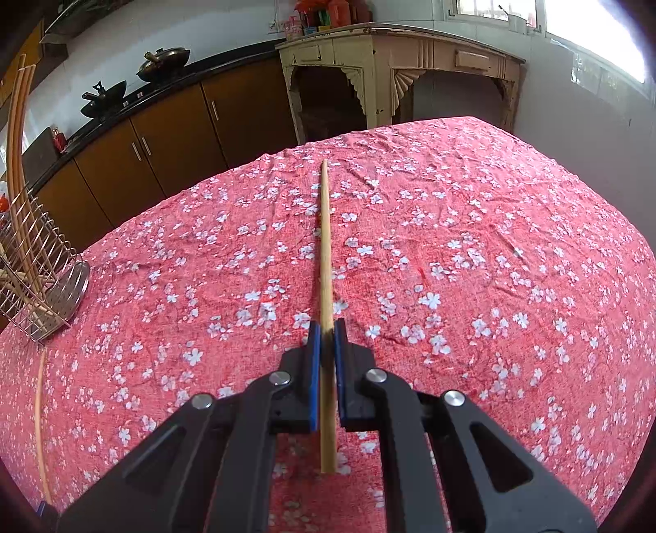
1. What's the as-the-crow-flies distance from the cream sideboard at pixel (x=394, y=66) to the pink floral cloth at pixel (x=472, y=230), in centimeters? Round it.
51 centimeters
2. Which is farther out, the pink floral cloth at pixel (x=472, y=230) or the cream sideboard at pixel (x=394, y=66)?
The cream sideboard
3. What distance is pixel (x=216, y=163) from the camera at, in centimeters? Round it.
112 centimeters
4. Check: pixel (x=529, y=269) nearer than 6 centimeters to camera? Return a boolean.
False
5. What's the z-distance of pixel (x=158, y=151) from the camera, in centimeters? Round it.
90 centimeters
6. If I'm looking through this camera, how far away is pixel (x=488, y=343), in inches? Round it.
4 inches
